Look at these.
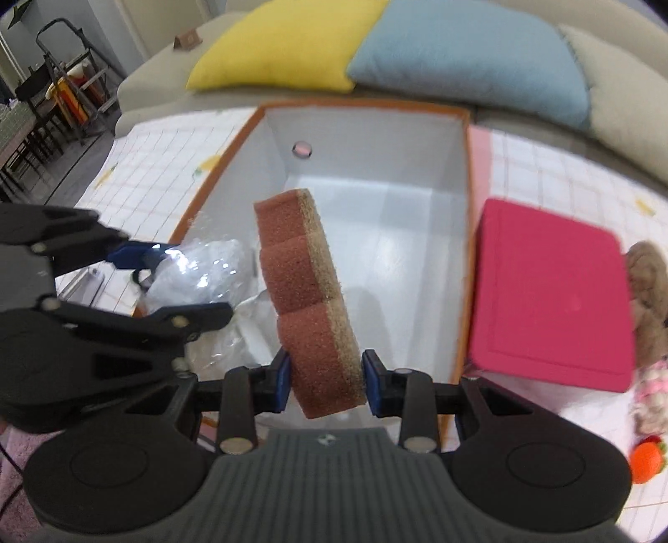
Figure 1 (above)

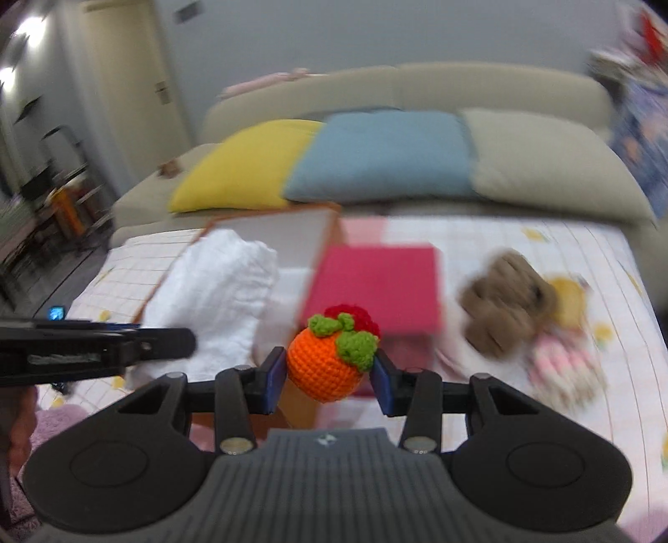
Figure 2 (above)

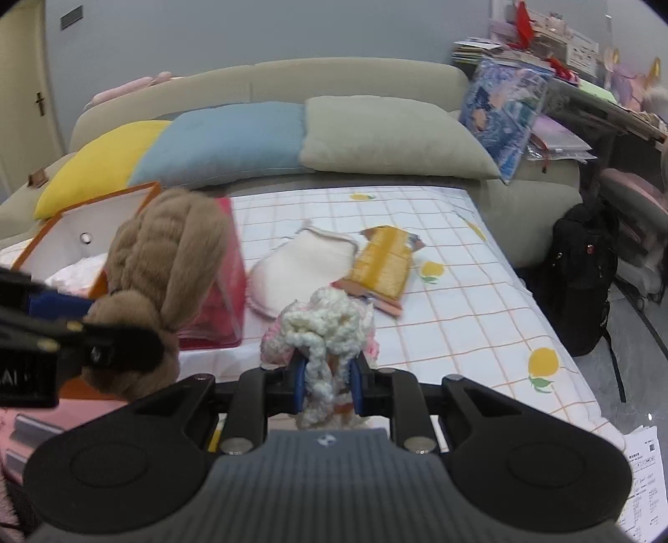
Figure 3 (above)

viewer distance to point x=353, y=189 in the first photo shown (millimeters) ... 354
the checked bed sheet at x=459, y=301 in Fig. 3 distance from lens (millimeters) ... 355
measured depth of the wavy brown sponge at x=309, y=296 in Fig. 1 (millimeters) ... 130
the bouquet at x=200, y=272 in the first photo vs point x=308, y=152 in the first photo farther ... point x=308, y=152 in the first photo
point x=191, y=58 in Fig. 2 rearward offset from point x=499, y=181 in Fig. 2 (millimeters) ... 780
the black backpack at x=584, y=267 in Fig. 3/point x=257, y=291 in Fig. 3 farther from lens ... black backpack at x=584, y=267 in Fig. 3
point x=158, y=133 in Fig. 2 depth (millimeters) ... 2353
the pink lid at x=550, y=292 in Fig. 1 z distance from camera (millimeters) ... 148
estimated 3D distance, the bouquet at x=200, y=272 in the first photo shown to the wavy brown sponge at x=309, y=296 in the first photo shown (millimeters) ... 70
